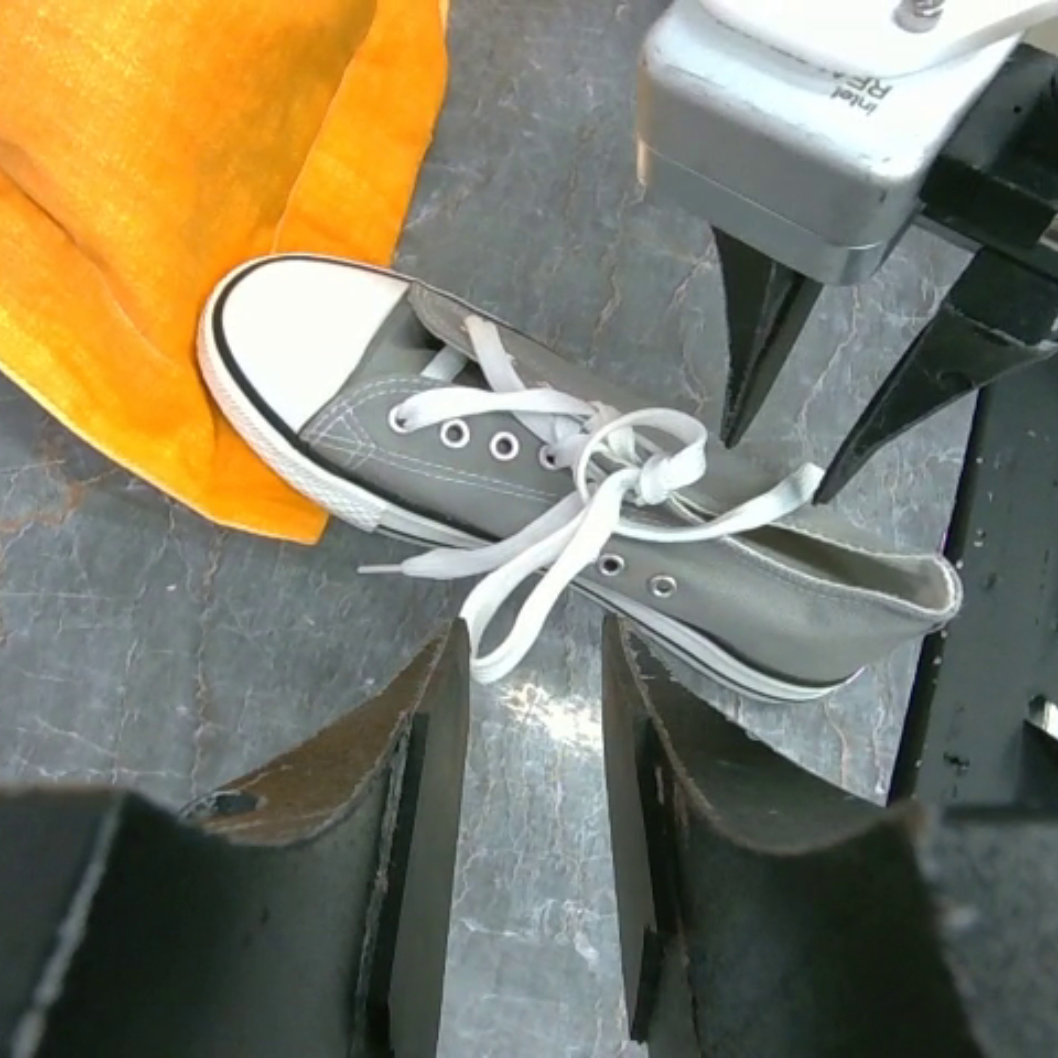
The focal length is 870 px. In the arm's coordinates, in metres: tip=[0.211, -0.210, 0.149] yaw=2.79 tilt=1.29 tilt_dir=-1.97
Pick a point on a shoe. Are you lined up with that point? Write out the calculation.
Shoe: pixel (435, 428)
Spot straight below the gripper: (460, 762)
Gap right in the picture ≈ -0.016 m
Gap up in the picture ≈ 0.094 m
Picture right, in the arm's axes = (cos(yaw), sin(yaw)) = (cos(2.79), sin(2.79)) = (-0.939, 0.344)
Picture up, in the arm's axes = (-sin(yaw), cos(yaw)) = (-0.344, -0.939)
Move = gap right × picture right + gap up × picture up = -0.016 × (-0.939, 0.344) + 0.094 × (-0.344, -0.939) = (-0.017, -0.094) m
Goal = tip + move = (0.211, -0.210) + (-0.017, -0.094) = (0.194, -0.304) m
Distance to move = √((-0.017)² + (-0.094)²) = 0.096 m
Lined up (within 0.02 m)? 0.096 ≥ 0.02, so no
